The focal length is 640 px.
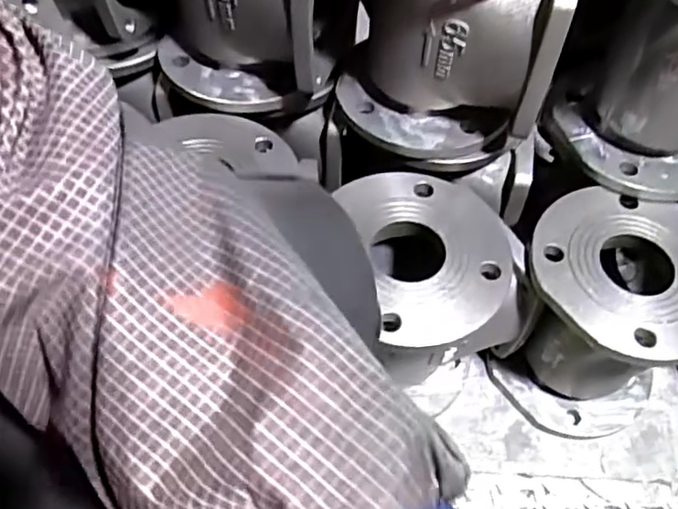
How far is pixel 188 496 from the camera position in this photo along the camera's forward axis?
0.498 feet

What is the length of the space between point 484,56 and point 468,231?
146mm

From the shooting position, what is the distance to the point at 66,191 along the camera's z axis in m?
0.178

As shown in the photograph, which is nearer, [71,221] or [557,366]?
[71,221]

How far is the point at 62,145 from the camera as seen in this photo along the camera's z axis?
0.604 ft

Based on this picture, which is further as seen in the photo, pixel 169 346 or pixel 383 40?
pixel 383 40

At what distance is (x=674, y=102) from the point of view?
1.733ft

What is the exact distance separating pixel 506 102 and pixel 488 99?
16 mm

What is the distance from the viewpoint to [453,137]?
1.981 ft

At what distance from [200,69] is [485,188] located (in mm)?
310

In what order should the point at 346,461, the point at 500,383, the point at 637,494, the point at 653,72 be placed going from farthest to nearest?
the point at 500,383 → the point at 653,72 → the point at 637,494 → the point at 346,461

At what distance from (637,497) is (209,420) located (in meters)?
0.377

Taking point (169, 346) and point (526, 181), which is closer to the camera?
point (169, 346)

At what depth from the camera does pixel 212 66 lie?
0.638 m

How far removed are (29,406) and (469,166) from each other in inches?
18.86

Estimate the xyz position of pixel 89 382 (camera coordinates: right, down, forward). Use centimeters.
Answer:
(-6.7, 3.4, 17.4)

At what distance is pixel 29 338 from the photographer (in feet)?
0.622

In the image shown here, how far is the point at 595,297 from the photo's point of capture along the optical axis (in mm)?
518

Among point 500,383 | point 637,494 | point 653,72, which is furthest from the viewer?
point 500,383

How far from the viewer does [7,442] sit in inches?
9.23

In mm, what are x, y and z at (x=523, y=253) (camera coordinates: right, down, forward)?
(163, -1, 558)

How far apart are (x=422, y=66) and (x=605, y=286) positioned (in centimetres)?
24.5

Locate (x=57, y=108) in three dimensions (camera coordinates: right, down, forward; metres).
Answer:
(-0.081, -0.042, 0.190)
